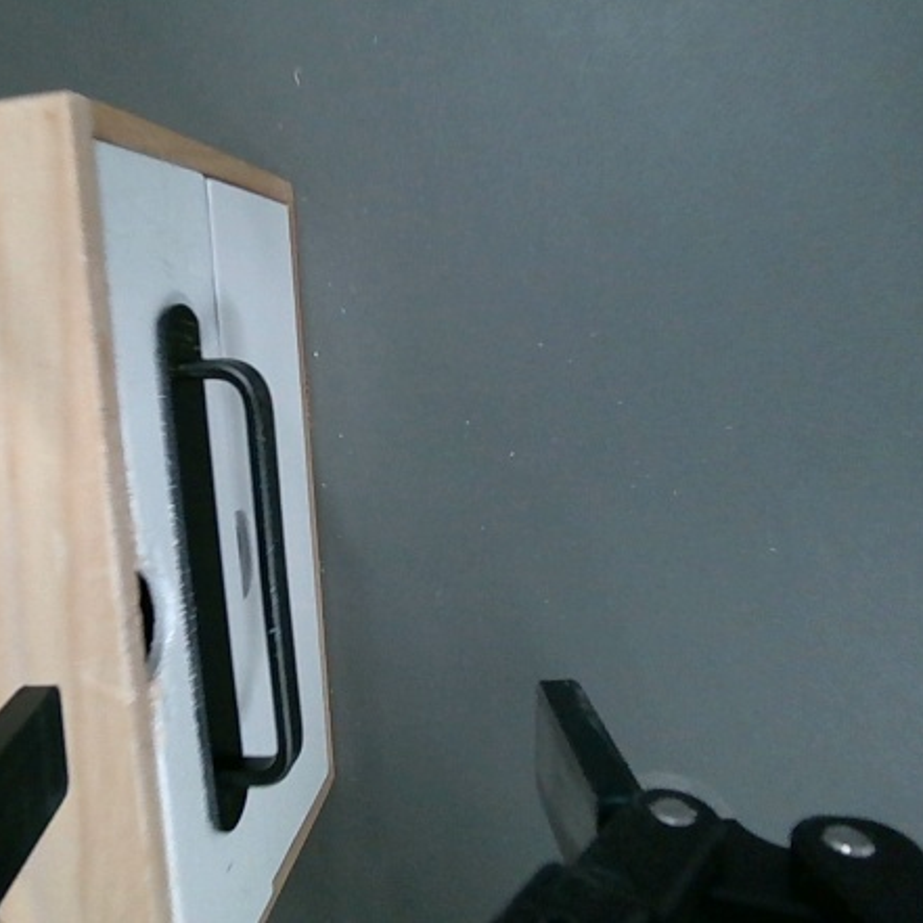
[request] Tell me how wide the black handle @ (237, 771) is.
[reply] 39 millimeters
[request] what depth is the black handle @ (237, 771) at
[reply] 321 millimeters, roughly.
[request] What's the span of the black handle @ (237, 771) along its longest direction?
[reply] It's about 169 millimeters long.
